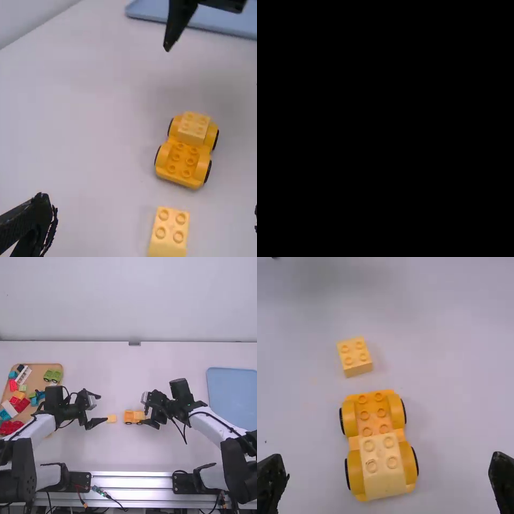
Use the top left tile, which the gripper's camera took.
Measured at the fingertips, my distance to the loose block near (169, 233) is 10.6 cm.
